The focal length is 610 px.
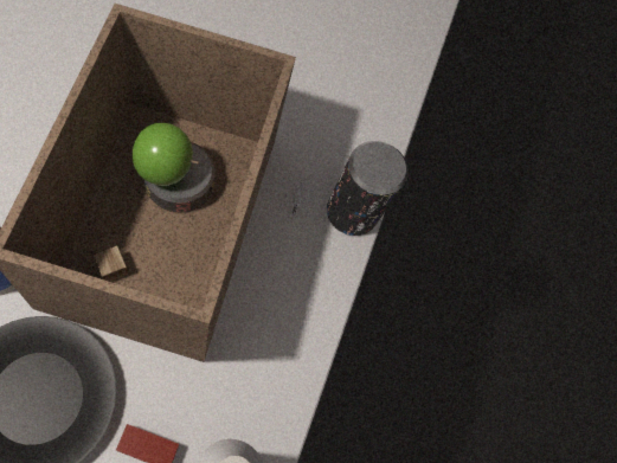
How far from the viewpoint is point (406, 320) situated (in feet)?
5.31

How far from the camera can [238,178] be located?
765 millimetres

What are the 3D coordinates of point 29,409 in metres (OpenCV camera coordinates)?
(-0.291, 0.185, 0.613)

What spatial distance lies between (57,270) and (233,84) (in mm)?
303

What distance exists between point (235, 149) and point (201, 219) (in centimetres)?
10.7

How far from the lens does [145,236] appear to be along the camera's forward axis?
712 millimetres

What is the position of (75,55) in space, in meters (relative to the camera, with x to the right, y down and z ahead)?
(-0.312, -0.237, 0.796)

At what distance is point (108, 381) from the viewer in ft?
2.06

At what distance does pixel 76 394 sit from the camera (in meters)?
0.63

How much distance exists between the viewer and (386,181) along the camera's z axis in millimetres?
661

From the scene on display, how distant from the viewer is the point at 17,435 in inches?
23.68

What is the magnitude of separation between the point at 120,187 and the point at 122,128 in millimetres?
85

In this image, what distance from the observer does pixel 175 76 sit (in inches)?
27.77

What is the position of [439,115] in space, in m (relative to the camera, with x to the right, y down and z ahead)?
(0.392, -0.350, 1.898)

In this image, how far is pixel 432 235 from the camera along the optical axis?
1.73 meters

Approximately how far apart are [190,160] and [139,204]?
0.10 meters
